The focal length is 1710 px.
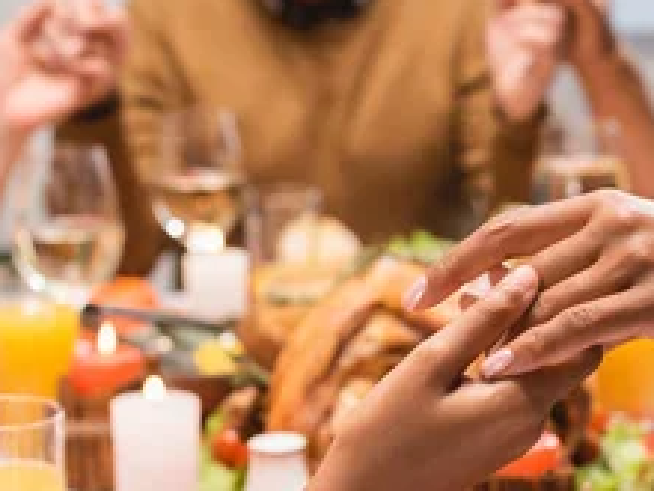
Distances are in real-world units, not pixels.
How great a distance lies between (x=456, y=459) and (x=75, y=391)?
0.91 meters

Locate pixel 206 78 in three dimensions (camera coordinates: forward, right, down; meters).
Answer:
(3.56, -0.24, -0.34)

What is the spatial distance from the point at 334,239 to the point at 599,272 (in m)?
1.57

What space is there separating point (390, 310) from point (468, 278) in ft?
1.95

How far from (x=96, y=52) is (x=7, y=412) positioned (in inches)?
59.3

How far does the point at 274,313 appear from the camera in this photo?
5.96 ft

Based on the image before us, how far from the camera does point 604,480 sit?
1490 millimetres

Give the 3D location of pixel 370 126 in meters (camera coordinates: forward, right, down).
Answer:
(3.55, 0.09, -0.24)

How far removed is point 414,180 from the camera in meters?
3.58

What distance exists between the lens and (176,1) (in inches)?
143

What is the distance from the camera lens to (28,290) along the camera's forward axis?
2055 millimetres

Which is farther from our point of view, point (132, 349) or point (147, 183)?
point (147, 183)

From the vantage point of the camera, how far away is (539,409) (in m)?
0.94

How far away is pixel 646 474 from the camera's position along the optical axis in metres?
1.39

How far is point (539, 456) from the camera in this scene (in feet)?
4.66

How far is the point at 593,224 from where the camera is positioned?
3.08ft

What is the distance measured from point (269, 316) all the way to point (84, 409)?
211mm

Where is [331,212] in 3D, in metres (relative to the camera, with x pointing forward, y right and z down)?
(3.43, 0.01, -0.06)

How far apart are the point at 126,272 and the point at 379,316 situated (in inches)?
61.9
